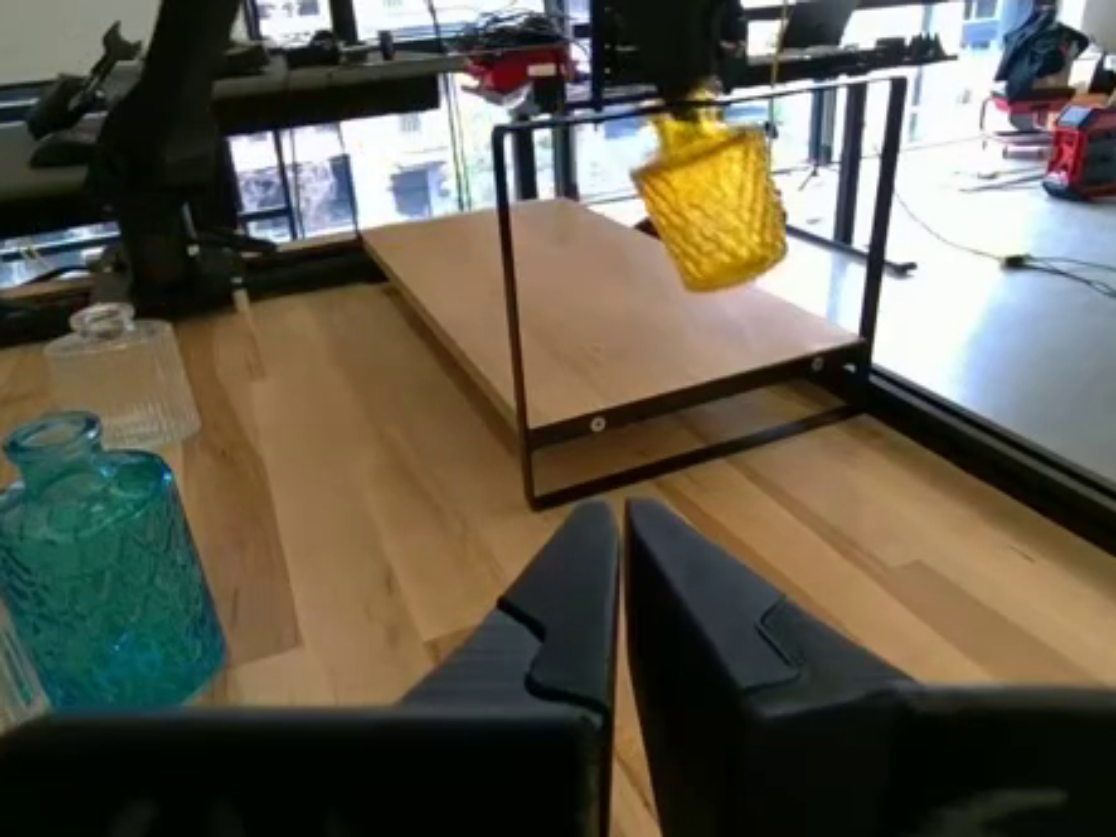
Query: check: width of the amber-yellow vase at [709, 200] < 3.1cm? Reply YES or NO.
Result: NO
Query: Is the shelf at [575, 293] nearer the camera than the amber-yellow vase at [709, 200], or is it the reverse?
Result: the amber-yellow vase
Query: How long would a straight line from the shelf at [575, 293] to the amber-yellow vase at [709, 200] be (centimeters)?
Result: 12.9cm
